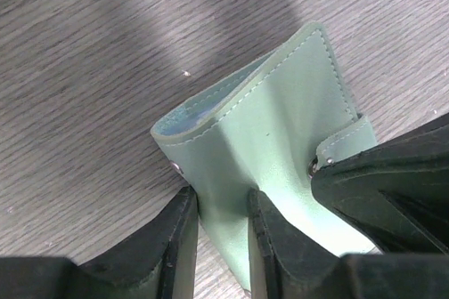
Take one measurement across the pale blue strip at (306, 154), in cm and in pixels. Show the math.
Real size ≈ 7.6 cm
Edges: (200, 213), (367, 121)
Size in pixels = √((367 - 200)² + (213 - 121)²) = 191 px
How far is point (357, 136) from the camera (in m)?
0.155
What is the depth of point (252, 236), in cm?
12.4
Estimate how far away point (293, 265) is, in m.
0.076
